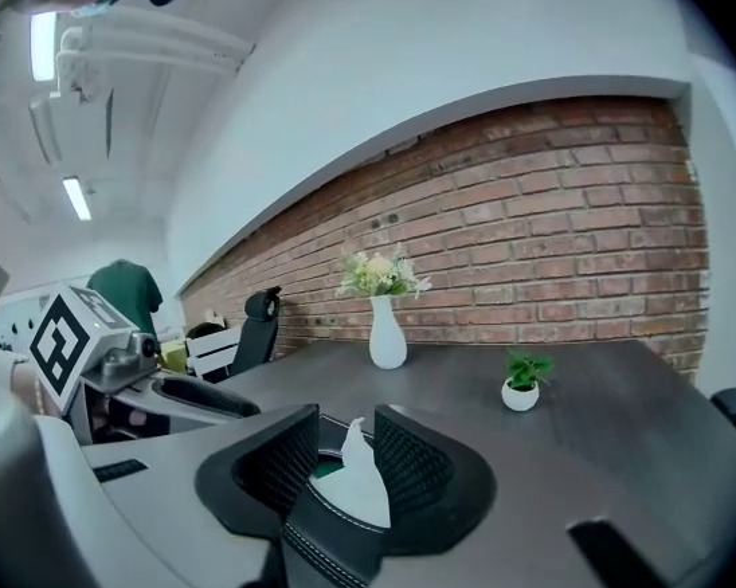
farther from lens, the spot at x=187, y=234 or the spot at x=301, y=304: spot at x=187, y=234
the spot at x=187, y=234 → the spot at x=386, y=356 length (cm): 251
deeper of the spot at x=314, y=156 and the spot at x=485, y=355: spot at x=314, y=156
the spot at x=433, y=364 z-depth (cm): 52
the spot at x=376, y=144 depth estimate (cm): 57
